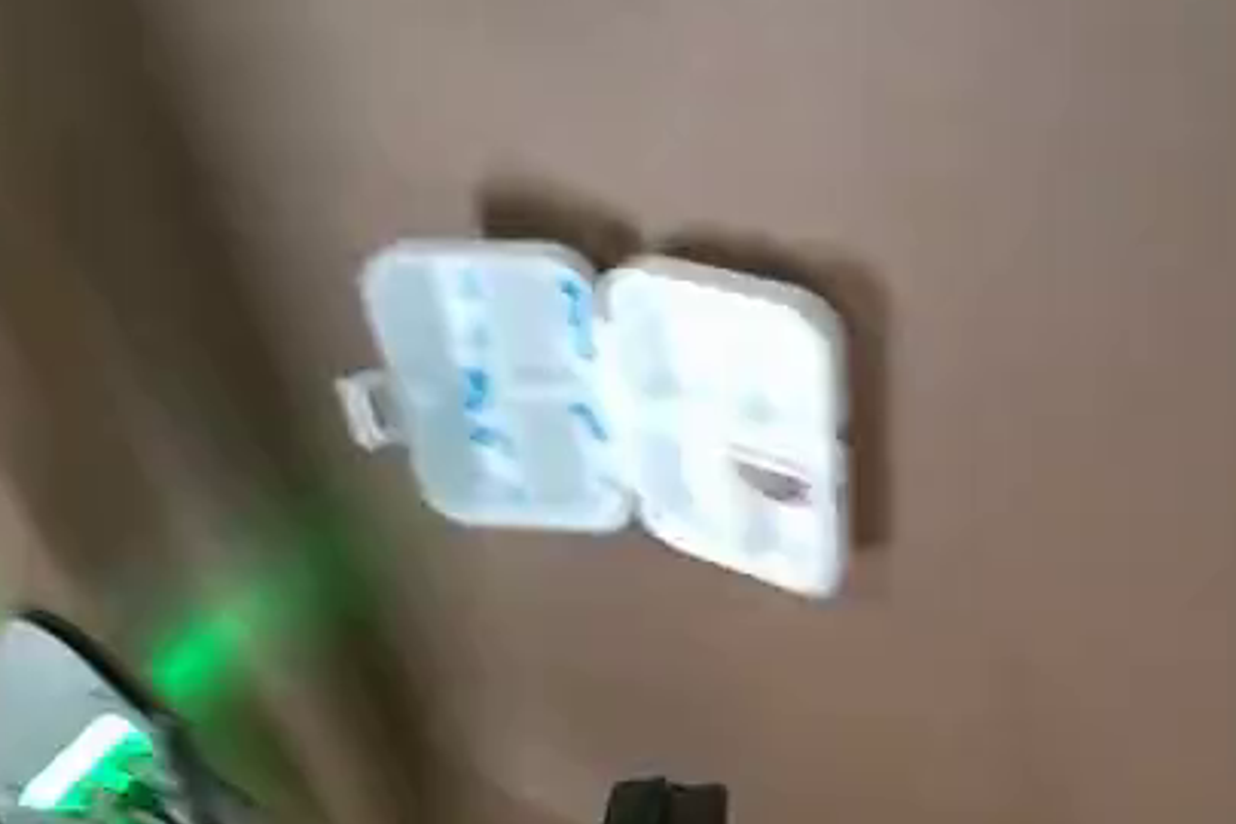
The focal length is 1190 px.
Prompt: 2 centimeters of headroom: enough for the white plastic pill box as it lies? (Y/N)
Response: N

